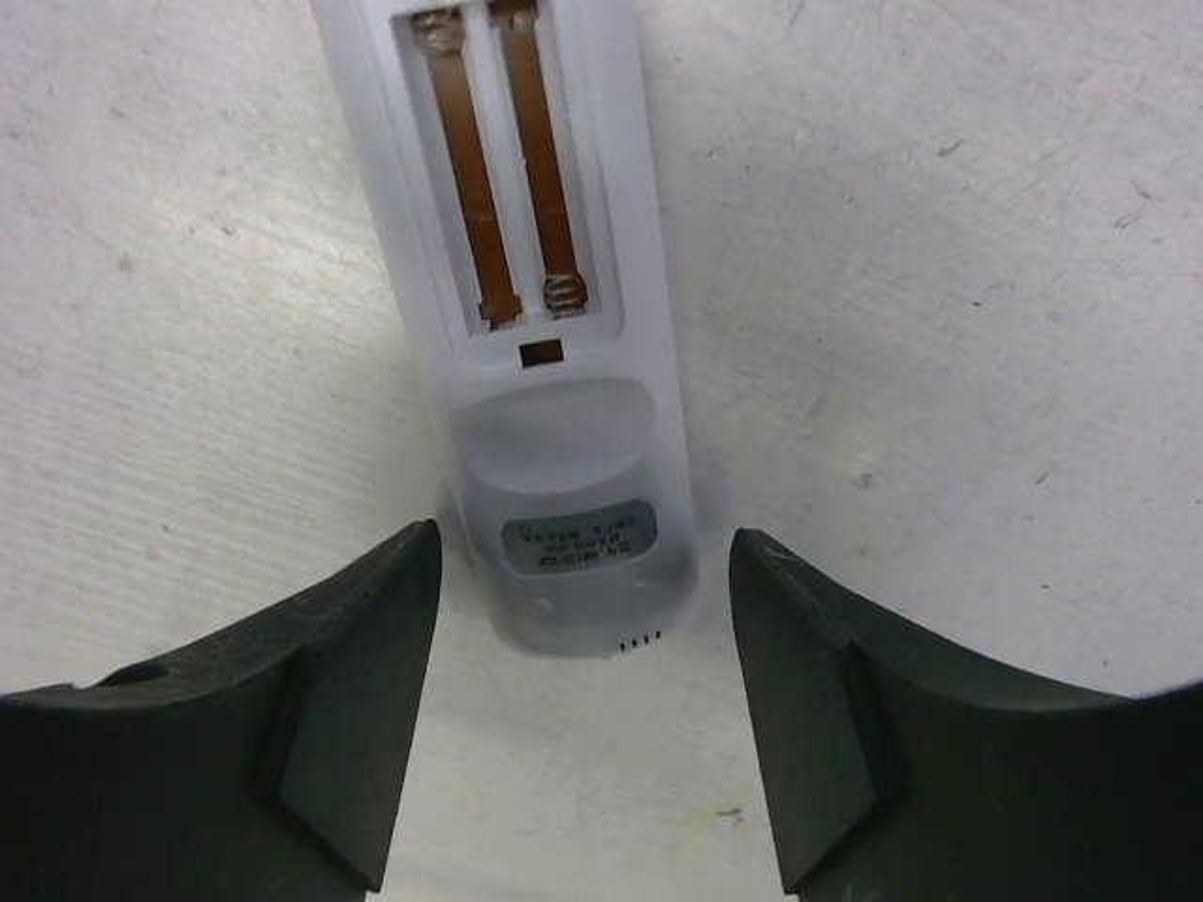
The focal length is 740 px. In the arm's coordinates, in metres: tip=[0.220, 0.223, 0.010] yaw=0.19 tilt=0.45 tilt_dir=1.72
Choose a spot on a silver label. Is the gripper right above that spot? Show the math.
Silver label: at (615, 534)
Where the gripper would land: (583, 541)
Gap right in the picture ≈ 0.006 m
Gap up in the picture ≈ 0.010 m
Picture right, in the arm's axes = (cos(yaw), sin(yaw)) = (cos(0.19), sin(0.19)) = (0.982, 0.189)
Picture up, in the arm's axes = (-sin(yaw), cos(yaw)) = (-0.189, 0.982)
Move = gap right × picture right + gap up × picture up = 0.006 × (0.982, 0.189) + 0.010 × (-0.189, 0.982) = (0.004, 0.011) m
Target = tip + move = (0.220, 0.223) + (0.004, 0.011) = (0.224, 0.234) m
Distance to move = √(0.004² + 0.011²) = 0.012 m
Lined up (within 0.02 m)? 0.012 < 0.02, so yes
